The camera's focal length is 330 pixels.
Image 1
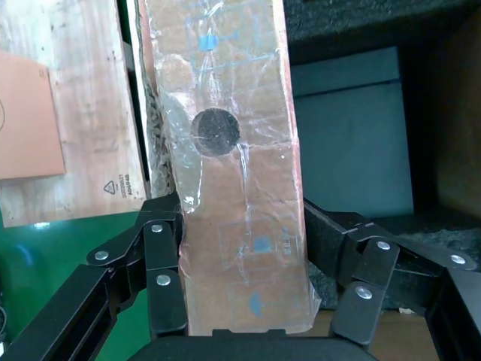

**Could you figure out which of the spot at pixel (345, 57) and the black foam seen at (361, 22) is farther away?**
the spot at pixel (345, 57)

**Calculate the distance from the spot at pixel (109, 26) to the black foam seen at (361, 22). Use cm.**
about 91.8 cm

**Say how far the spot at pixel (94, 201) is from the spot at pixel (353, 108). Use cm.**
about 97.9 cm

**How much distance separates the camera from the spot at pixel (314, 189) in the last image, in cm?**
about 45.7 cm

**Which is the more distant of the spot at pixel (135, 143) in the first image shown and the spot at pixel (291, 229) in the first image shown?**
the spot at pixel (135, 143) in the first image shown

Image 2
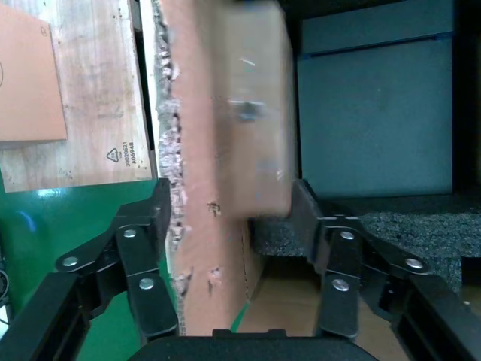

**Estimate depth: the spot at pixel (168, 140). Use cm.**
about 20.4 cm

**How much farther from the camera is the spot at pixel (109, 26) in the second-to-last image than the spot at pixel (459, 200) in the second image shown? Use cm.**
66.6 cm

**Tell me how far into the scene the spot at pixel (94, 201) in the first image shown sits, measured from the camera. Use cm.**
about 112.8 cm

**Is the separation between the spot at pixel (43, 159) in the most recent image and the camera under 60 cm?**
nope

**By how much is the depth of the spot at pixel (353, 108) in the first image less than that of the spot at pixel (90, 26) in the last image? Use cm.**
55.4 cm

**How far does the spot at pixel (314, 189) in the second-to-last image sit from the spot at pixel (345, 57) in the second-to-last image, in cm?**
about 17.2 cm

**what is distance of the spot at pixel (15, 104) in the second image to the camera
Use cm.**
about 88.5 cm

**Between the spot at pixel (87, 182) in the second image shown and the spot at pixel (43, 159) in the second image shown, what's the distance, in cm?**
about 20.7 cm

